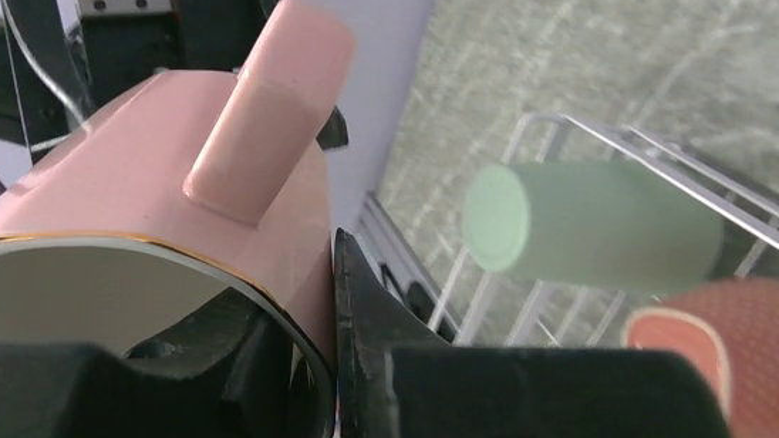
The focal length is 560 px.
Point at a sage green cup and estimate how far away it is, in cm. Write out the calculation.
Position in the image: (600, 225)
Endpoints: (463, 208), (722, 236)
Size in the image = sqrt((722 - 463)^2 + (236 - 208)^2) = 261 px
True size ≈ 14.9 cm
Distance = focal length * true size / size in the image = 560 * 14.9 / 261 = 32.0 cm
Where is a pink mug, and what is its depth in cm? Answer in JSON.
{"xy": [186, 196], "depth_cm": 9.9}
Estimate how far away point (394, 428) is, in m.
0.03
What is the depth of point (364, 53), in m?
0.76
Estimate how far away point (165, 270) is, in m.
0.13
